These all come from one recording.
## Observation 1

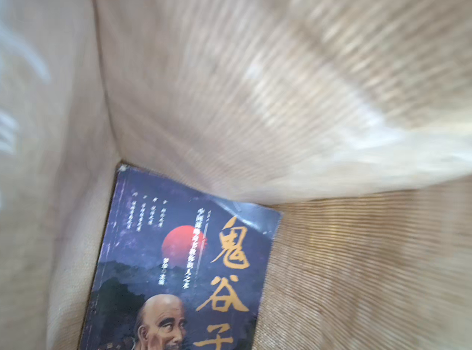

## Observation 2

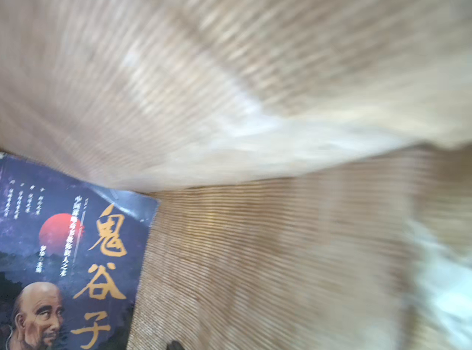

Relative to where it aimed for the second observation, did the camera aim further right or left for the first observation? Left
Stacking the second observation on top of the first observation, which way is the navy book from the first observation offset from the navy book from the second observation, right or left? Right
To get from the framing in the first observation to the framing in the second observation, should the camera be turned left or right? Right
